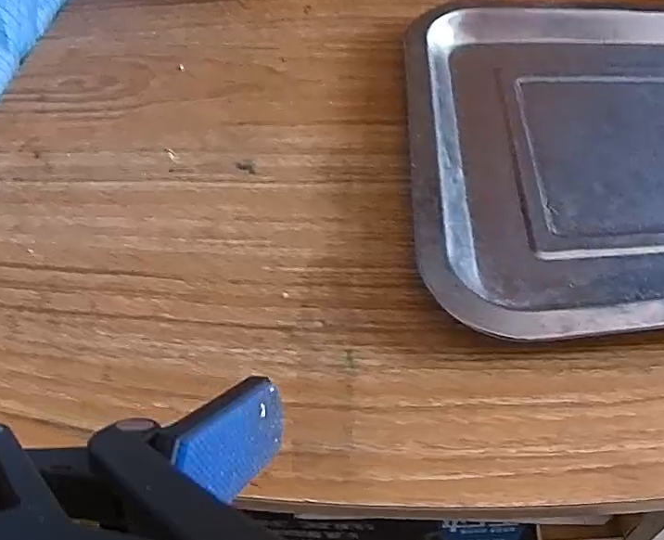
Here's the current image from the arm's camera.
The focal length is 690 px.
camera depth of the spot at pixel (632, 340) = 227mm
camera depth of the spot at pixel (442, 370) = 229mm
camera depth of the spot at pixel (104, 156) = 309mm
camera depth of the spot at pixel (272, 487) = 211mm
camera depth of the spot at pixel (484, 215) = 267mm
